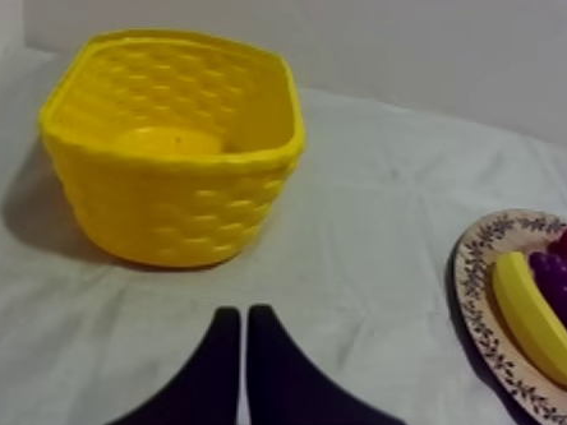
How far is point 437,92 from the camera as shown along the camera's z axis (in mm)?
697

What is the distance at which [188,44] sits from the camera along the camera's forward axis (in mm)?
471

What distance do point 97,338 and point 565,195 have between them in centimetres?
61.8

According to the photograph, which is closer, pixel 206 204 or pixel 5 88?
pixel 206 204

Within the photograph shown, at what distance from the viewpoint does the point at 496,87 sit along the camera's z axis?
692 mm

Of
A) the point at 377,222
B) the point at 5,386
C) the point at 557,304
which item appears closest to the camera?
the point at 5,386

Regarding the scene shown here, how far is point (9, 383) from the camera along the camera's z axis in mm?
265

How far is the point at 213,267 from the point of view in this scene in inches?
15.32

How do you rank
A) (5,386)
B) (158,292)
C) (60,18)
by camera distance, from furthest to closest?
(60,18)
(158,292)
(5,386)

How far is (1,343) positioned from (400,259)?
13.31 inches

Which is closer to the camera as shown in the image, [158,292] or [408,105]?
[158,292]

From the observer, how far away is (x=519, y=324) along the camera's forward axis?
0.375 m

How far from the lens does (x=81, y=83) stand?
40.1cm

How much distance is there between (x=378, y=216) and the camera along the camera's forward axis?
0.487 meters

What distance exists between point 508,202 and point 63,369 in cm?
52.0

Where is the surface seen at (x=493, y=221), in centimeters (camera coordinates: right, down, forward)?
(23.1, 0.9, 50.8)

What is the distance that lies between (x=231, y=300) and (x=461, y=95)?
20.30 inches

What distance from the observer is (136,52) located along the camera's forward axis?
460 mm

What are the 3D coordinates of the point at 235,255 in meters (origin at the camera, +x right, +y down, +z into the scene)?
(-0.039, 0.036, 0.404)

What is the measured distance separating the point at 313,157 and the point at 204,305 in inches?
9.75

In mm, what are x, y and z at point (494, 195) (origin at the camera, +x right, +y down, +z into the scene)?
(261, -21, 569)

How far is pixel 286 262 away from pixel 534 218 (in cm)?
32.0

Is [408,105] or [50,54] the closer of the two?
[50,54]
